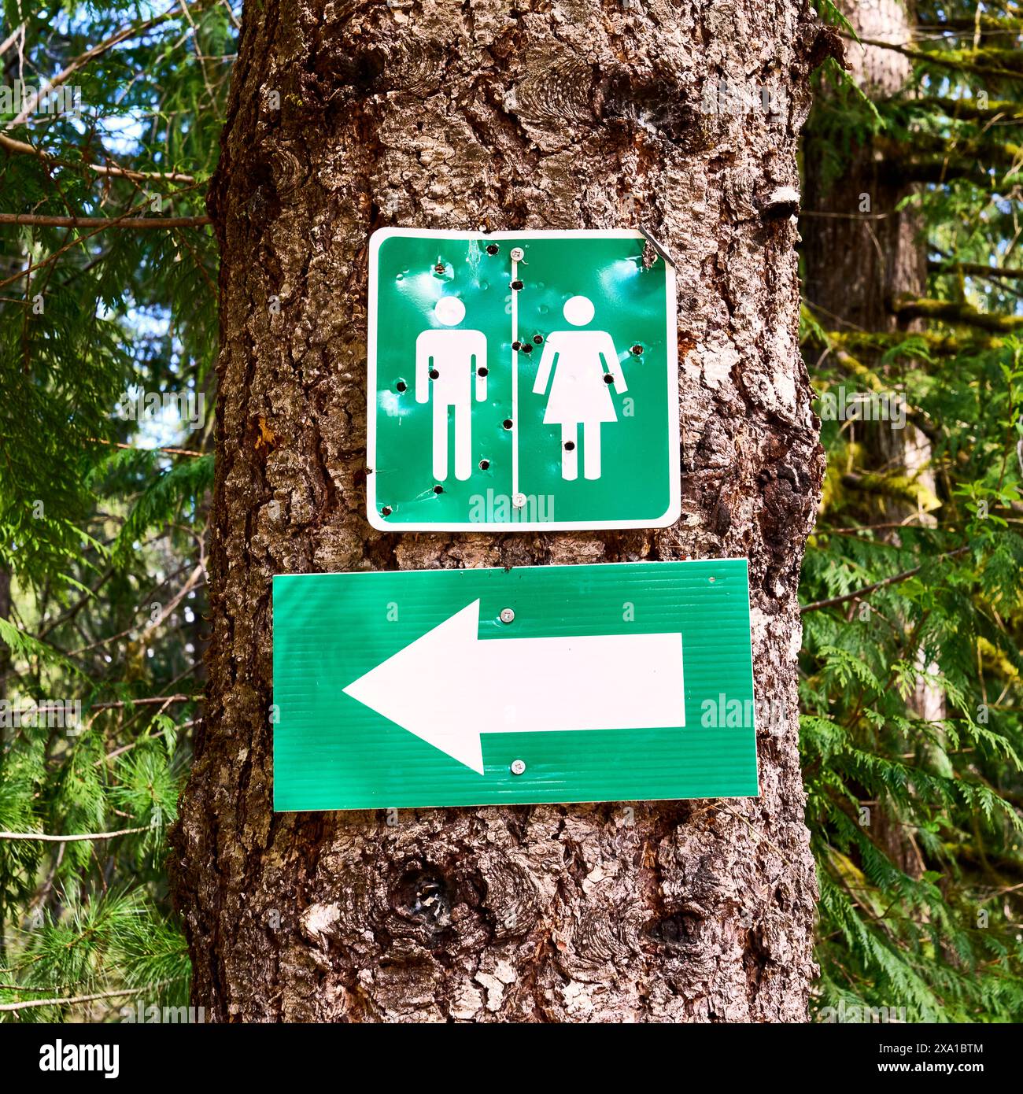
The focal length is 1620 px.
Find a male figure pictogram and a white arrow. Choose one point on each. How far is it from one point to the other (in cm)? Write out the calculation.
Male figure pictogram: at (451, 384), depth ≈ 146.4 cm
White arrow: at (522, 686), depth ≈ 143.1 cm
Offset across the image ≈ 27.8 cm
Depth offset = 146.4 - 143.1 = 3.3 cm
Distance = √(offset across the image² + depth offset²) = √(27.8² + 3.3²) = 28.0 cm
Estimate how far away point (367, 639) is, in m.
1.436
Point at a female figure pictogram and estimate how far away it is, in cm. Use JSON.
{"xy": [579, 386], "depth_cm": 146.8}
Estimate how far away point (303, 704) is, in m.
1.438
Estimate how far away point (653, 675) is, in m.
1.438
